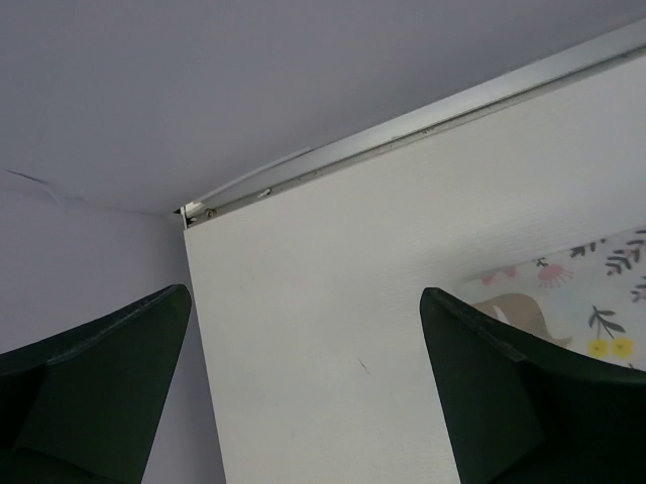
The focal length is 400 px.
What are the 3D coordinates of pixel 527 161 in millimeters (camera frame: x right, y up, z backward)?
(164, 68, -309)

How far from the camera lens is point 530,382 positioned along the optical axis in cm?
7.2

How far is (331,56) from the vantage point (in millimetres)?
259

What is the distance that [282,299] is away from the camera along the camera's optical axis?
41.0 centimetres

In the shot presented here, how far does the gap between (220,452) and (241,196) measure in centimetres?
29.4

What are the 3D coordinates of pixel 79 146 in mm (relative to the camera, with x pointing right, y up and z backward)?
(-188, 80, -306)

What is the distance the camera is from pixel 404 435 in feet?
1.130

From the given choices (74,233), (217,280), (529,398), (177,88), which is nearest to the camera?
(529,398)

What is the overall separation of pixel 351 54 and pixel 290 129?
105 millimetres

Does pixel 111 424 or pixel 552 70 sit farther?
pixel 552 70

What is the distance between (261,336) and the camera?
42.0 centimetres

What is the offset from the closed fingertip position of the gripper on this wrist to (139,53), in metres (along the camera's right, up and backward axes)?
(-0.096, 0.127, -0.071)

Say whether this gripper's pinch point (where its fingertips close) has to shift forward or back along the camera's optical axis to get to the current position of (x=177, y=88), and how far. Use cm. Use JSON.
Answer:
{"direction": "forward", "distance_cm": 11.0}

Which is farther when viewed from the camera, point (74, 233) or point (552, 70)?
point (74, 233)

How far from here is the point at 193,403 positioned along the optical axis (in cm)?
45.8

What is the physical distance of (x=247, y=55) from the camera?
0.241 meters

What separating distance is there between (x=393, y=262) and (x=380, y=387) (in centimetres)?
11.4

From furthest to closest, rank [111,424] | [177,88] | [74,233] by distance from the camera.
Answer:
[74,233], [177,88], [111,424]

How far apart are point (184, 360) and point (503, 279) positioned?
1.185 ft

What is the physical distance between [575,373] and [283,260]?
0.355 meters

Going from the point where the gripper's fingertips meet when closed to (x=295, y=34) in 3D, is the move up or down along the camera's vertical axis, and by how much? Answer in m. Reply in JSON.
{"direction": "up", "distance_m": 0.143}

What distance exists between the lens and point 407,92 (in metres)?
0.325

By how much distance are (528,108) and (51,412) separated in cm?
35.1

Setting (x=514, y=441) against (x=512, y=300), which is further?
(x=512, y=300)

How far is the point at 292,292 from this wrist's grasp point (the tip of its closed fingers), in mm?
258

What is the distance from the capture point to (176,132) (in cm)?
31.7

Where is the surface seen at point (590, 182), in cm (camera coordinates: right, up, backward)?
(20.1, 4.9, -28.9)
